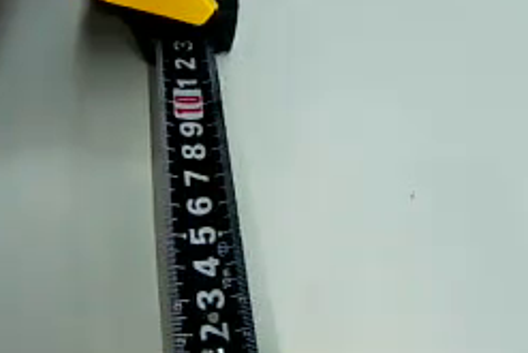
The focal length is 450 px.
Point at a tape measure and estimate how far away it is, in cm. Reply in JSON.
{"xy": [214, 345], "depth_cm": 11.1}
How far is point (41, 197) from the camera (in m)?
0.159
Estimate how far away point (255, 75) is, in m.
0.180
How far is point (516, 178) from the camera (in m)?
0.150
